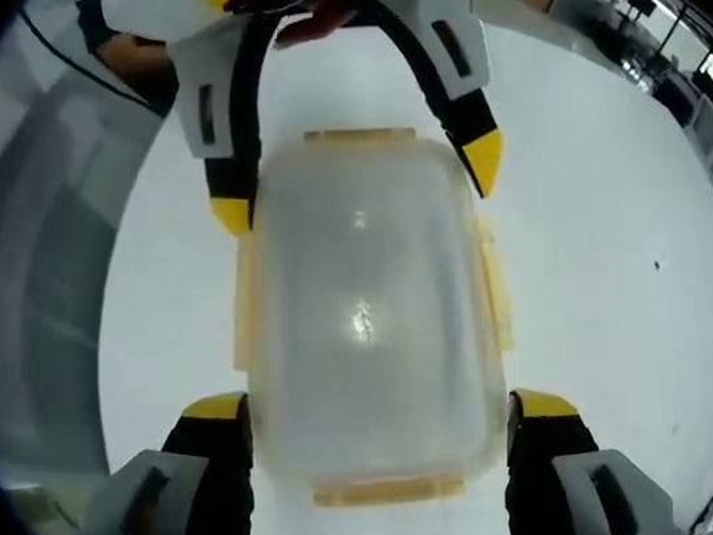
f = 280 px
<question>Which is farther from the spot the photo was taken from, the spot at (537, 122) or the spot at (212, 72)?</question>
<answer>The spot at (537, 122).</answer>
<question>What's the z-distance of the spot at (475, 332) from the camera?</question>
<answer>140 mm.</answer>
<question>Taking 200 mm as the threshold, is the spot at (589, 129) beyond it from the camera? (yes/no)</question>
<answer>Yes.</answer>
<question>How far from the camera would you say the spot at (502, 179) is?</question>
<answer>218 mm.</answer>
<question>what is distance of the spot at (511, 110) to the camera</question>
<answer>252 mm.</answer>
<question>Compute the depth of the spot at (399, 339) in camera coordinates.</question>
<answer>143 mm.</answer>
